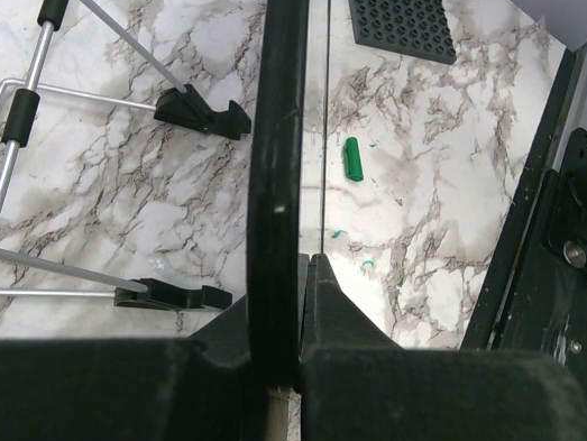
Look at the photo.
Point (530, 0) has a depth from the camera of 63.5 centimeters.
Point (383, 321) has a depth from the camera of 35.6 centimeters.
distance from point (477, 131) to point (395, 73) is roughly 11.3 centimeters
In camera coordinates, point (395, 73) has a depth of 46.6 centimeters.
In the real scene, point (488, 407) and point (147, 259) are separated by 30.7 centimeters, point to point.
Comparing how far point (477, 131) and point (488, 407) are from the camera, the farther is point (477, 131).
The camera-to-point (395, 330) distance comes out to 35.7 centimeters.
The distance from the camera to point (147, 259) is 31.5 centimeters.
